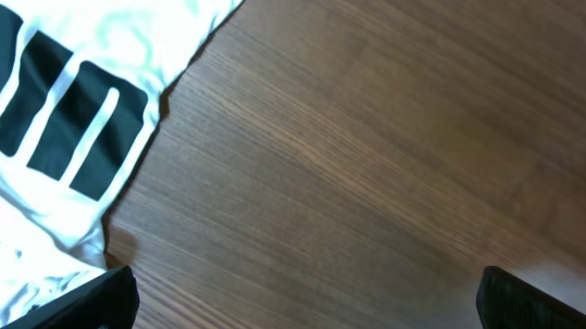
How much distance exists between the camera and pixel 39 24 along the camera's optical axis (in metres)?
0.222

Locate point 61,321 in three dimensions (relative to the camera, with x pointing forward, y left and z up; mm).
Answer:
(70, 44, -30)

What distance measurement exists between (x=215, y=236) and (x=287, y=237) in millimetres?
51

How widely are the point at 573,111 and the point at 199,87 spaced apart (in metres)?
0.286

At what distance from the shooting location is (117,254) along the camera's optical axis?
24.9 cm

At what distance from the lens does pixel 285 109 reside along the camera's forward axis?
0.251m

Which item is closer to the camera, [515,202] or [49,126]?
[49,126]

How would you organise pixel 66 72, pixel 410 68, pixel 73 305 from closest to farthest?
pixel 73 305, pixel 66 72, pixel 410 68

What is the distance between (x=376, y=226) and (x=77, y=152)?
208 millimetres

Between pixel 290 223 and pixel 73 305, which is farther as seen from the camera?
pixel 290 223

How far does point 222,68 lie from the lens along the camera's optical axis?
247 millimetres

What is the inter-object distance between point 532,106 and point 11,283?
38.4cm

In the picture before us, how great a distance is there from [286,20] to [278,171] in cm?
10.7

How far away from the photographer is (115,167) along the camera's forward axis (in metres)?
0.237

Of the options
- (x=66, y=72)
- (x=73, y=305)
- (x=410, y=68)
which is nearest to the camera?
(x=73, y=305)

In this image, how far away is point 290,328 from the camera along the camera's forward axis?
259 mm

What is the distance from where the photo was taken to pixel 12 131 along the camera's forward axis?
22.8 centimetres

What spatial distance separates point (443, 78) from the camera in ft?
0.843

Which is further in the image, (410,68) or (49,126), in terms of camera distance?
(410,68)

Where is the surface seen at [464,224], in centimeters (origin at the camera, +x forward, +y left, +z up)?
(26.3, -13.1, -4.6)

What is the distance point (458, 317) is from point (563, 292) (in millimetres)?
91

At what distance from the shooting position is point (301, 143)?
25.3 centimetres

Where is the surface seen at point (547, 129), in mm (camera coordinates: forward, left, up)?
(263, -199, 27)
